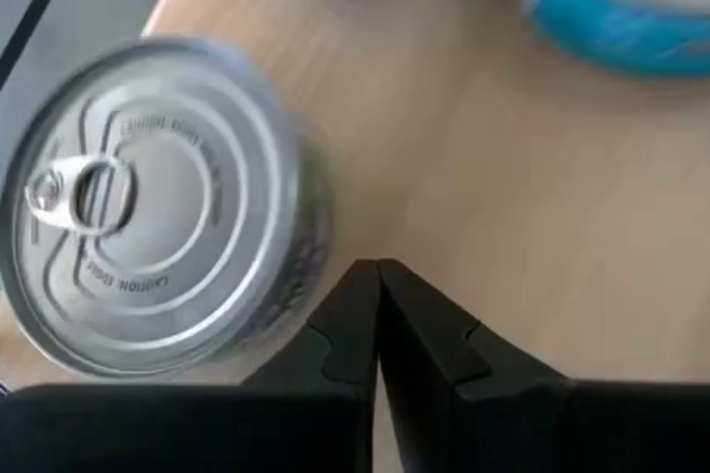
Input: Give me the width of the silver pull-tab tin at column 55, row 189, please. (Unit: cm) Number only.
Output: 1.9
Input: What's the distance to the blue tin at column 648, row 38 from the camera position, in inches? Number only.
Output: 4.4
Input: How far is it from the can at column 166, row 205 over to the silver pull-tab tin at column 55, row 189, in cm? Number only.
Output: 3.1
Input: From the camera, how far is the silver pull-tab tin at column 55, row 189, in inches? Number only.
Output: 4.9
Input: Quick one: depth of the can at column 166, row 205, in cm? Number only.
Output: 11.6
